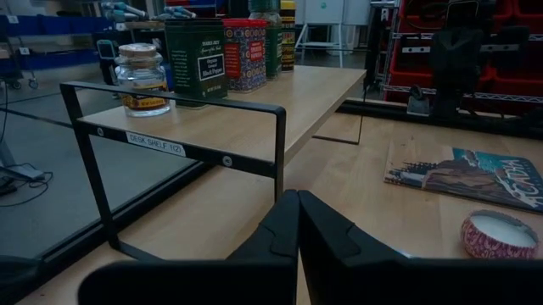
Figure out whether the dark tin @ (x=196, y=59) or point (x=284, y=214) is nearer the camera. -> Point (x=284, y=214).
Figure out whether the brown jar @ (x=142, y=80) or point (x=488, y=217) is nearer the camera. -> The brown jar @ (x=142, y=80).
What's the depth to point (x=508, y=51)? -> 17.4 in.
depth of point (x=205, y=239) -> 12.3 in.
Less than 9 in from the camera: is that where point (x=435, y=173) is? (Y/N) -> N.
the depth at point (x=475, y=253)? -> 11.0 in.
